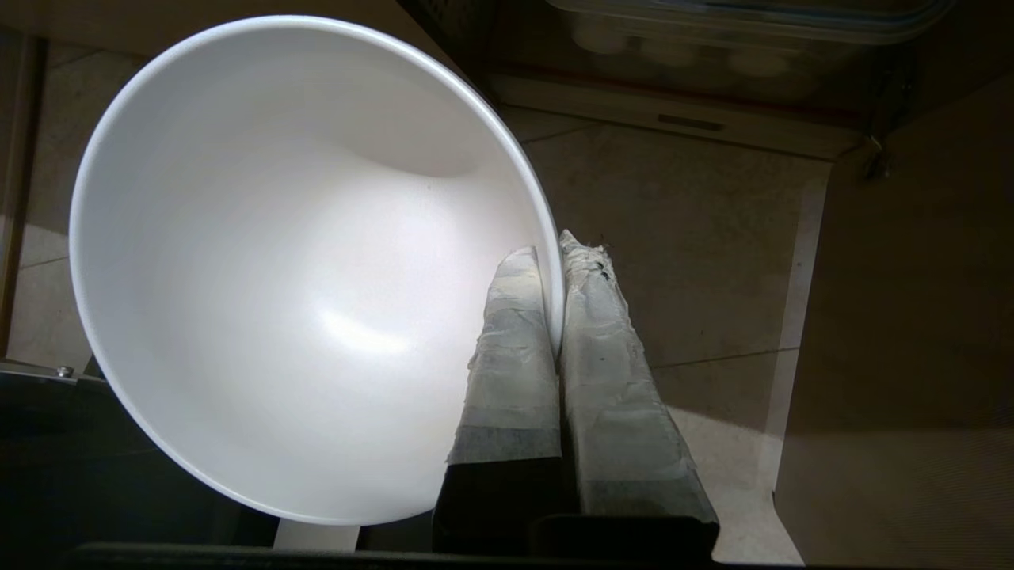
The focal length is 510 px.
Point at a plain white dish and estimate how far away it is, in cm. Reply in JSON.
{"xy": [307, 195], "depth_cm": 15.7}
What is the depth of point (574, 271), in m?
0.110
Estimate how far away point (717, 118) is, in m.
0.558
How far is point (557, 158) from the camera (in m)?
0.715
